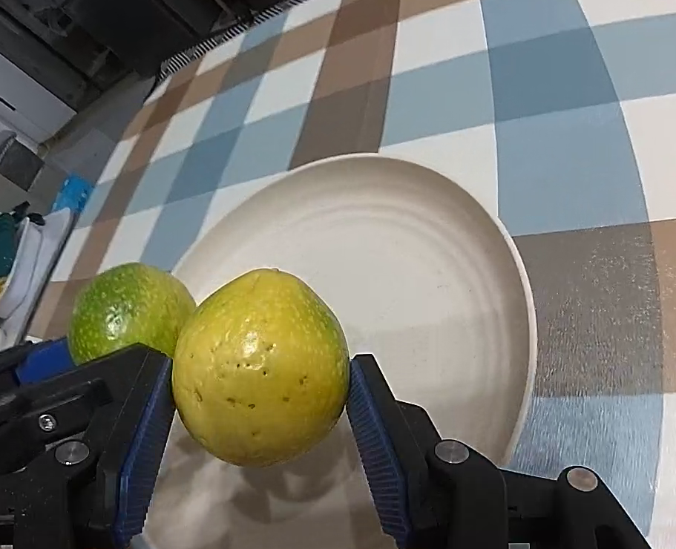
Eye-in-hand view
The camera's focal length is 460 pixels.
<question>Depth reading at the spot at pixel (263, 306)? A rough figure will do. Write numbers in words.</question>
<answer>Eleven centimetres</answer>
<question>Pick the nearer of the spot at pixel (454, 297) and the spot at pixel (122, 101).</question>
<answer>The spot at pixel (454, 297)</answer>
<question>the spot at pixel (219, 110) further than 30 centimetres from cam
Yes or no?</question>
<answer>Yes</answer>
